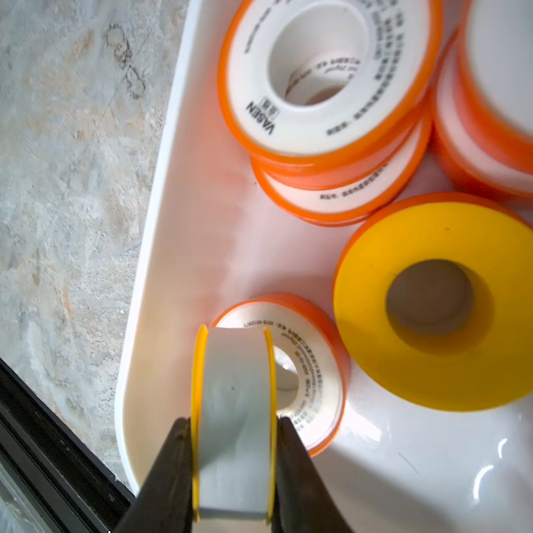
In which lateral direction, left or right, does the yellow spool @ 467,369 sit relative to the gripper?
right

